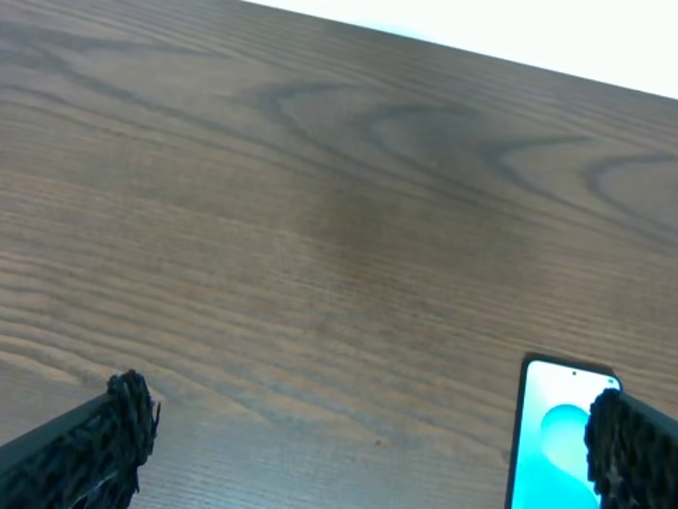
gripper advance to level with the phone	193 millimeters
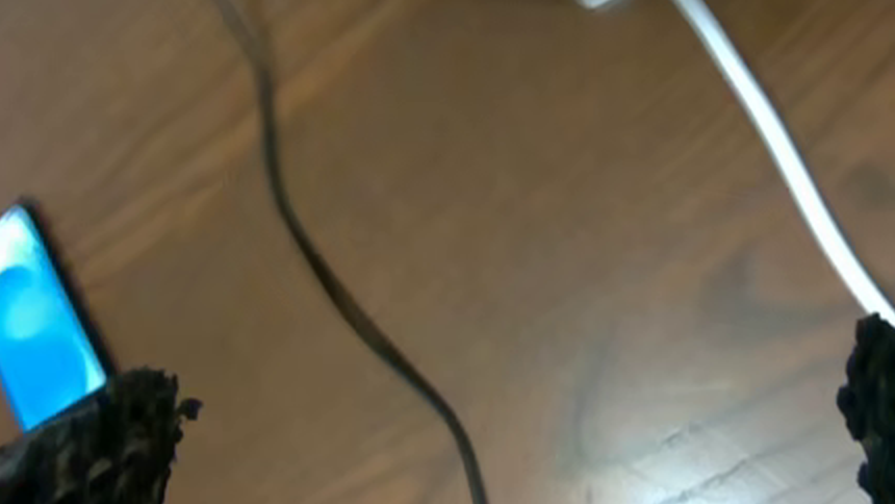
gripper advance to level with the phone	227 millimeters
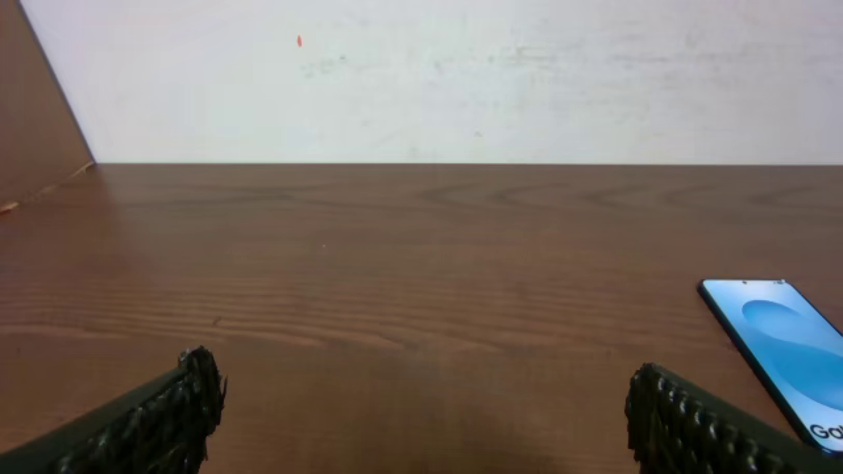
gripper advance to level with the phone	174 millimeters
